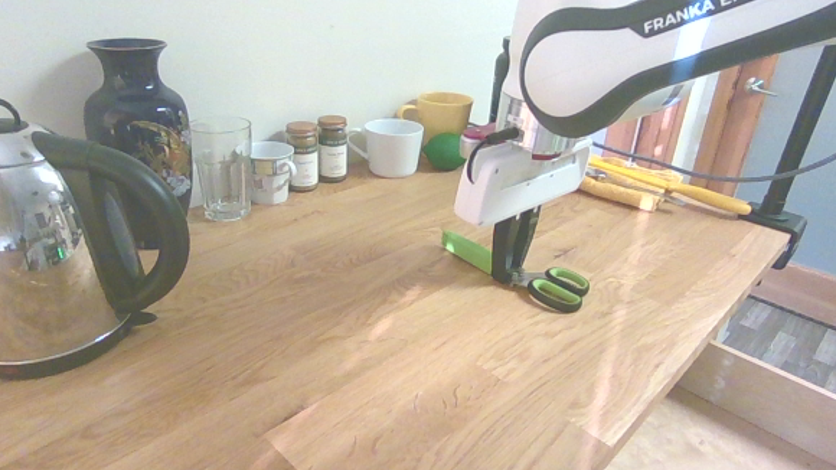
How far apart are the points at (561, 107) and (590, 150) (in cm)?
24.5
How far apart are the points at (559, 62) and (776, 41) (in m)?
0.13
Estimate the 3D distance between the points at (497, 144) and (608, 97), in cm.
16.2
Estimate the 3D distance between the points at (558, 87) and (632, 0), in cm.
13.4
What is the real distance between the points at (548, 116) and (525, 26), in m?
0.14
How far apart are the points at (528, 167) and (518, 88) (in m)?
0.09
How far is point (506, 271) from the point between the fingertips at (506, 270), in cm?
1.8
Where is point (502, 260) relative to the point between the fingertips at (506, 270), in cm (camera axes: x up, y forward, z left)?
1.4, -2.0, 0.9
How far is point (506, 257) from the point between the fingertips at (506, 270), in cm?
3.4
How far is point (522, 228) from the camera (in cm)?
65.3
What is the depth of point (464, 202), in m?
0.57
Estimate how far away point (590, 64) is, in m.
0.40
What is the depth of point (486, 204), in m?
0.56
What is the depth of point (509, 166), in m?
0.56
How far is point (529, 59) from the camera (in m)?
0.44
